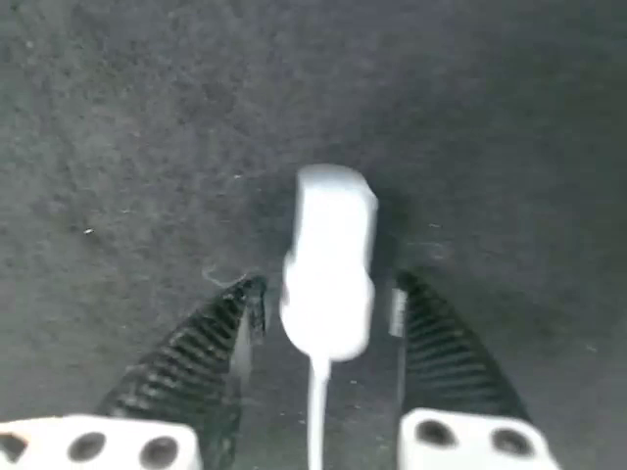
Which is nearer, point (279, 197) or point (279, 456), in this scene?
point (279, 197)

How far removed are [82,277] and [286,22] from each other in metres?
0.10

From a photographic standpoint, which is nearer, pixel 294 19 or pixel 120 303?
pixel 294 19

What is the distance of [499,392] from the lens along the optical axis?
0.09 m

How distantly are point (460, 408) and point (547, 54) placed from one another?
7.9cm

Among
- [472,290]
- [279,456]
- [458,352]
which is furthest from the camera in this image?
[279,456]

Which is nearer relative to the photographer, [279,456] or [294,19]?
[294,19]

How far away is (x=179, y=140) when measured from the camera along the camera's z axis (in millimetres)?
115

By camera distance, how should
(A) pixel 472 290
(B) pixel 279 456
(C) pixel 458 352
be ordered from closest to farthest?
(C) pixel 458 352, (A) pixel 472 290, (B) pixel 279 456

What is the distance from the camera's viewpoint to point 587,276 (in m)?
0.13

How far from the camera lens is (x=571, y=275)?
128mm

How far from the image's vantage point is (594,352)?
14.1 cm

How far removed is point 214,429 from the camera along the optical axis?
0.08 metres

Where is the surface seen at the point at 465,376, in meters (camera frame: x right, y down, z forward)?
(0.032, 0.029, 0.089)

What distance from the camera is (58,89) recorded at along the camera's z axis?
11.1 centimetres

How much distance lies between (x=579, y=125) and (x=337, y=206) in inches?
2.43

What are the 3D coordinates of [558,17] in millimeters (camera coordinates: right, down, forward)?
(55, -47, 97)

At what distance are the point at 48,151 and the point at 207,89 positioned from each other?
0.05 m

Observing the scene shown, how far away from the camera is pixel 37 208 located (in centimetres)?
12.7

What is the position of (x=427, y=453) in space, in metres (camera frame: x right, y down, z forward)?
(0.019, 0.036, 0.072)

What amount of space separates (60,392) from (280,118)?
13.3cm

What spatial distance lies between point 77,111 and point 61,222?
0.04 meters

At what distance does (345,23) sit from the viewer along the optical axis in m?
0.10
